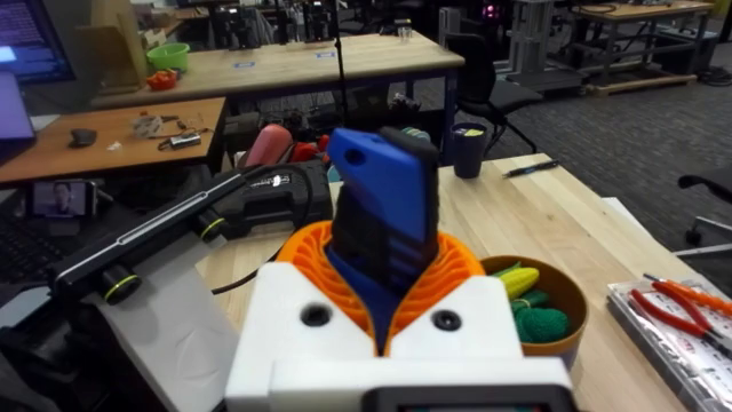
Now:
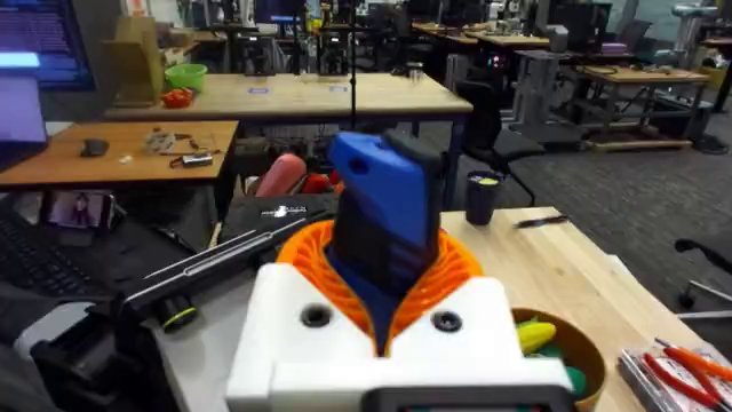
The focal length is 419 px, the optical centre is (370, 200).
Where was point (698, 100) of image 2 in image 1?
[702, 30]
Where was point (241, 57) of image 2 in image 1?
[225, 32]
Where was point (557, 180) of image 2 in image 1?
[558, 128]
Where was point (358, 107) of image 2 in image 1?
[347, 71]
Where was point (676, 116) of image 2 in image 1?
[679, 49]
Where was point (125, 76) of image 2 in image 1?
[106, 62]
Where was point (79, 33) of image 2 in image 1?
[50, 21]
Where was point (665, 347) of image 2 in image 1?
[653, 281]
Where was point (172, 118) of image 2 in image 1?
[159, 101]
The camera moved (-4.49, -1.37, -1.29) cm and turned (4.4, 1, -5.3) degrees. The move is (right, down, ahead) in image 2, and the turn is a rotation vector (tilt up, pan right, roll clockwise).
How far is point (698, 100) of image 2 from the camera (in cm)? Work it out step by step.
In image 1: (702, 30)
Lens distortion: small
With the camera's turn undone = (702, 30) rotated by (-4.4, -1, 5.3) degrees = (695, 98)
Disparity in x = 695 - 698 = -3 px, too small to triangulate
Depth by eye ~ 389.2 cm
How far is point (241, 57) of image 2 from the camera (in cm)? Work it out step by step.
In image 1: (225, 32)
Lens distortion: small
With the camera's turn undone = (225, 32) rotated by (-4.4, -1, 5.3) degrees = (235, 55)
Disparity in x = 235 - 241 = -6 px, too small to triangulate
Depth by eye ~ 286.6 cm
